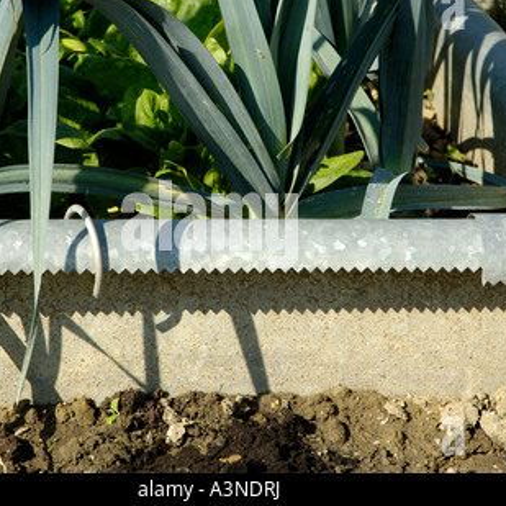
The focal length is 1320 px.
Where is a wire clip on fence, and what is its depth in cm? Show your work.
Location: (94, 243)
Edge pixels: (79, 205), (99, 295)
Size in the image = √((99 − 79)² + (295 − 205)²) = 92 px
Actual size ≈ 11.2 cm
Distance from the camera = focal length × actual size / size in the image = 1320 × 11.2 / 92 = 160.7 cm
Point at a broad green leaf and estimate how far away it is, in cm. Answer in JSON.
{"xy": [59, 184], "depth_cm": 164.8}
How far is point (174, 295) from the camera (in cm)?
164.8
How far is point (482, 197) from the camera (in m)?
1.890
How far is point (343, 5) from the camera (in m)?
1.911
